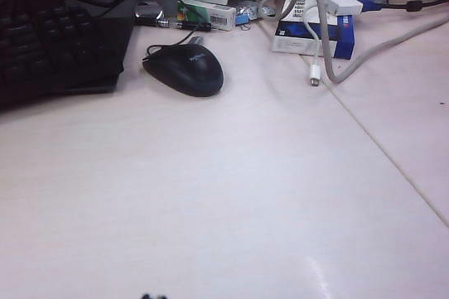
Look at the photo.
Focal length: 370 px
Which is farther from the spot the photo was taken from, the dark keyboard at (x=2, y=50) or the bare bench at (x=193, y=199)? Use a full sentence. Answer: Given the dark keyboard at (x=2, y=50) and the bare bench at (x=193, y=199), the farther one from the lens is the dark keyboard.
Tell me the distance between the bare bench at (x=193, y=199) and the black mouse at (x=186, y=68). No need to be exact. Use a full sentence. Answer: A string stretched from the bare bench at (x=193, y=199) to the black mouse at (x=186, y=68) would measure 164 mm.
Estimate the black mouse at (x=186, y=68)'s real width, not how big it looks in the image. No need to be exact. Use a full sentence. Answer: Side to side, the width of the black mouse at (x=186, y=68) is about 58 mm.
